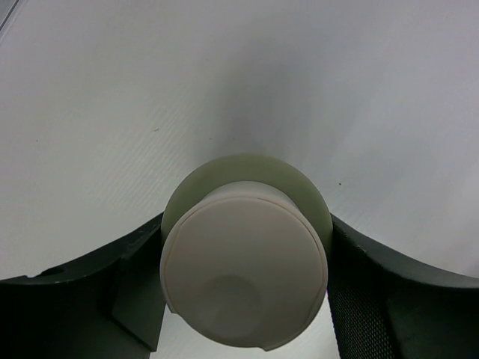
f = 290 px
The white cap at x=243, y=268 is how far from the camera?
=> 8.1 centimetres
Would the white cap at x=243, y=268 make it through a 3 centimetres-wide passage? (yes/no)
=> No
